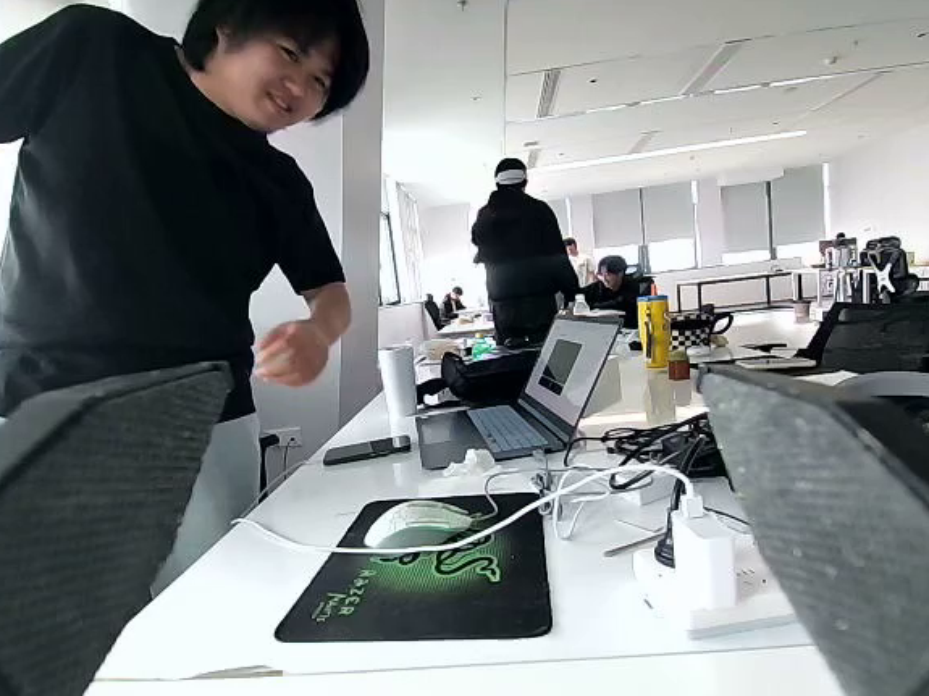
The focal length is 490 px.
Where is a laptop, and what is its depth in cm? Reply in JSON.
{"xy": [538, 422], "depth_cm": 95.6}
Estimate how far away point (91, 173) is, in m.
0.661
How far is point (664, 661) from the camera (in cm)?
34.7
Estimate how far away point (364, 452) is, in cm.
89.6
